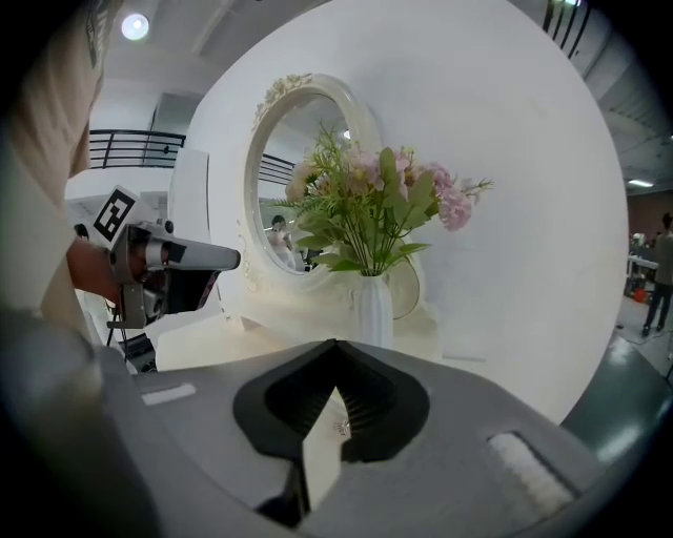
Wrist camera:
Could you tell me how far apart the vase at pixel (370, 305) and the surface at (374, 274) really are? Reply in plain English.
Straight-line distance, the vase at pixel (370, 305) to the surface at (374, 274): 4.5 cm.
What's the camera's distance to the surface at (259, 241)? Answer in a sentence.
The surface at (259, 241) sits 54.7 cm from the camera.
Depth of the vase at pixel (370, 305) from the viewer? Answer in a sentence.
Looking through the camera, the vase at pixel (370, 305) is about 22.7 cm away.
which is deeper the surface at (440, 301) or the surface at (374, 274)
Answer in a sentence.
From the camera's viewpoint, the farther of the surface at (440, 301) and the surface at (374, 274) is the surface at (440, 301).
closest to cam between the surface at (388, 239) and the surface at (209, 166)? Answer in a sentence.
Of the surface at (388, 239) and the surface at (209, 166), nearest the camera position is the surface at (388, 239).
Please tell me whether the surface at (351, 143) or the surface at (429, 131) is farther from the camera. Answer in a sentence.
Between the surface at (429, 131) and the surface at (351, 143), the one that lies farther from the camera is the surface at (351, 143).
How far is the surface at (440, 301) to the surface at (388, 239)? Answer in a sentence.
The surface at (440, 301) and the surface at (388, 239) are 20.9 cm apart.
